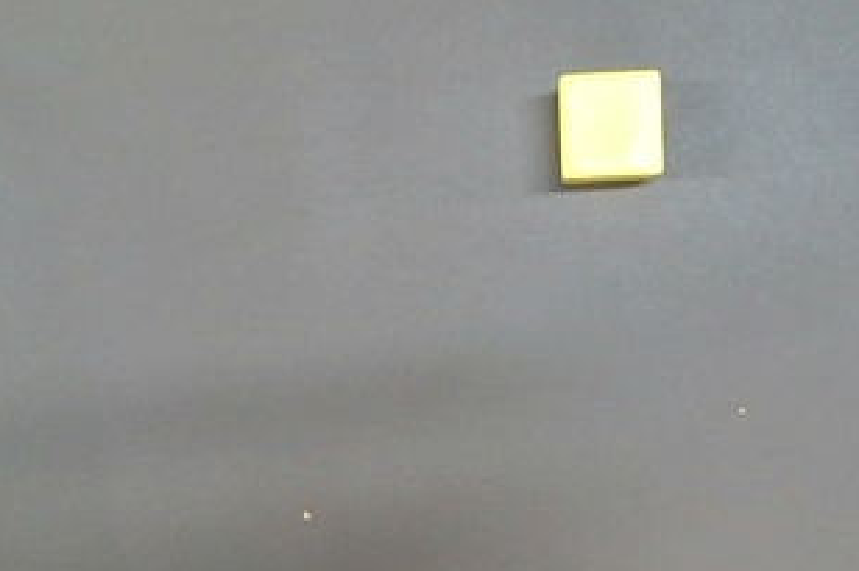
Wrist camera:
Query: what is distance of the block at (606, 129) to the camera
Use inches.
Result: 20.1 inches
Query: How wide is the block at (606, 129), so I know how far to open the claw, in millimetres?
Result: 51 millimetres
